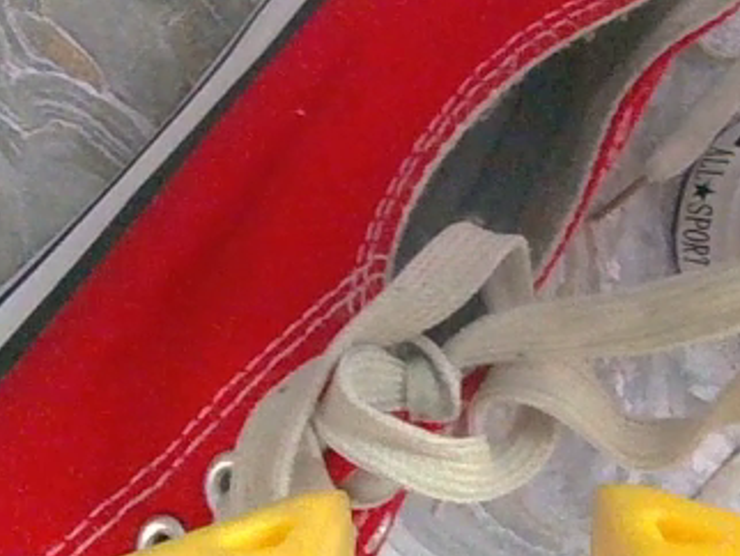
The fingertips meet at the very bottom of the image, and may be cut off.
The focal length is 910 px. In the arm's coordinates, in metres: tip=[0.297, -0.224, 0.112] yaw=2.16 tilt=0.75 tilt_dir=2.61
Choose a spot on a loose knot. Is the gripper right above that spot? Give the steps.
Loose knot: pixel (396, 414)
Going straight down, the gripper lands at: (338, 458)
Gap right in the picture ≈ 0.009 m
Gap up in the picture ≈ 0.003 m
Picture right, in the arm's axes = (cos(yaw), sin(yaw)) = (cos(2.16), sin(2.16)) = (-0.556, 0.831)
Picture up, in the arm's axes = (-sin(yaw), cos(yaw)) = (-0.831, -0.556)
Move = gap right · picture right + gap up · picture up = 0.009 · (-0.556, 0.831) + 0.003 · (-0.831, -0.556) = (-0.007, 0.006) m
Goal = tip + move = (0.297, -0.224) + (-0.007, 0.006) = (0.290, -0.218) m
Distance to move = √((-0.007)² + 0.006²) = 0.009 m
Lined up (within 0.02 m)? 0.009 < 0.02, so yes
